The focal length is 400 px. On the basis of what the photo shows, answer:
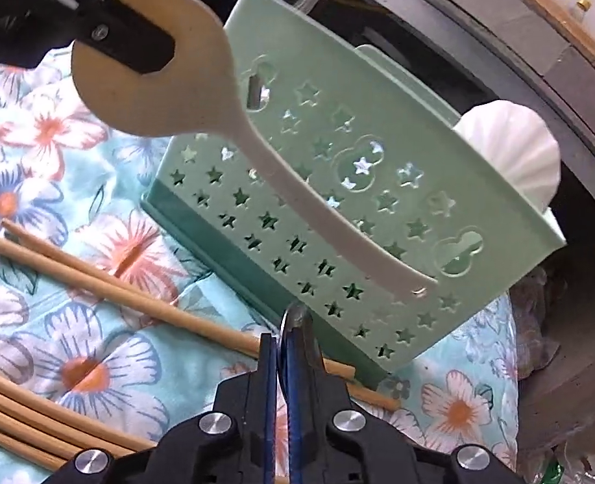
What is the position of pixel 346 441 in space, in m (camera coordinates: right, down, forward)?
(0.010, 0.040, 0.074)

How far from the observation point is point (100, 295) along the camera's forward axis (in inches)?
6.33

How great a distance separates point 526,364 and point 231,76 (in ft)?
2.048

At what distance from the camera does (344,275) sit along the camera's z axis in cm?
19.5

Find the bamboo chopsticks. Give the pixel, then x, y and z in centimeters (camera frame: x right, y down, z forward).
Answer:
(36, 403), at (-9.5, 5.9, 11.4)

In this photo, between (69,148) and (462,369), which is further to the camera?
(462,369)

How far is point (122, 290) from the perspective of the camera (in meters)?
0.165

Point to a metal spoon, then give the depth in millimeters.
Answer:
(297, 332), 117 millimeters

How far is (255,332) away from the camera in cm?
20.4

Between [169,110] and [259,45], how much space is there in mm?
55

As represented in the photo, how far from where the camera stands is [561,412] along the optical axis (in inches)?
20.55

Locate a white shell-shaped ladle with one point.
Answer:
[510,150]

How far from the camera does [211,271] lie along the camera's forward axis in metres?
0.222

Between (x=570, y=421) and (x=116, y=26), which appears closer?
(x=116, y=26)

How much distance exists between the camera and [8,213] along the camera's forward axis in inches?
6.21

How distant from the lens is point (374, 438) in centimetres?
7.3

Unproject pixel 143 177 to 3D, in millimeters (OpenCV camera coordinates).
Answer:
(-97, -41, 236)

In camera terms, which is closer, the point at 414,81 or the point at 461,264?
the point at 461,264

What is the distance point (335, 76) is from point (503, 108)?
0.102 meters

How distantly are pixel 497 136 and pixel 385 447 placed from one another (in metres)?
0.172
